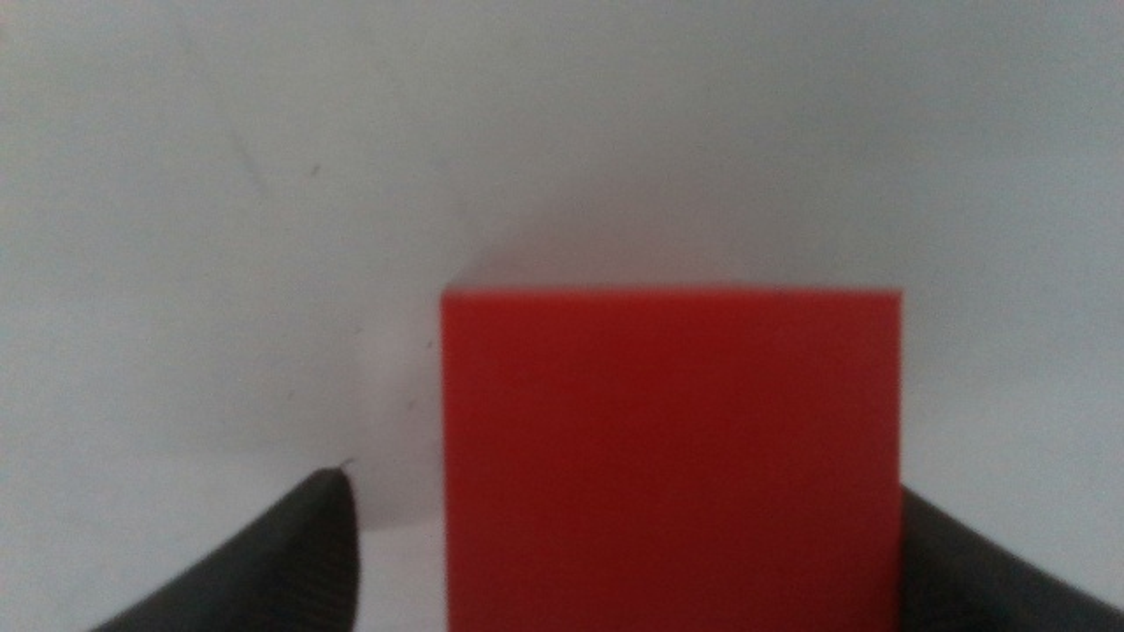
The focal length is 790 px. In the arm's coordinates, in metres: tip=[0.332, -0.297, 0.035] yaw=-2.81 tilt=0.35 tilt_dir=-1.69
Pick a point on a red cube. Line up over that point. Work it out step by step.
Red cube: pixel (673, 492)
Spot straight below the gripper: (595, 511)
Gap right in the picture: about 0.006 m
Gap up in the picture: about 0.008 m
Picture right, in the arm's axes = (cos(yaw), sin(yaw)) = (cos(-2.81), sin(-2.81)) = (-0.946, -0.326)
Picture up, in the arm's axes = (-sin(yaw), cos(yaw)) = (0.326, -0.946)
Move = gap right * picture right + gap up * picture up = 0.006 * (-0.946, -0.326) + 0.008 * (0.326, -0.946) = (-0.003, -0.010) m
Target = tip + move = (0.332, -0.297) + (-0.003, -0.010) = (0.329, -0.307) m
Distance to move = sqrt((-0.003)^2 + (-0.010)^2) = 0.010 m
Lined up already (within 0.02 m)? 0.010 < 0.02, so yes
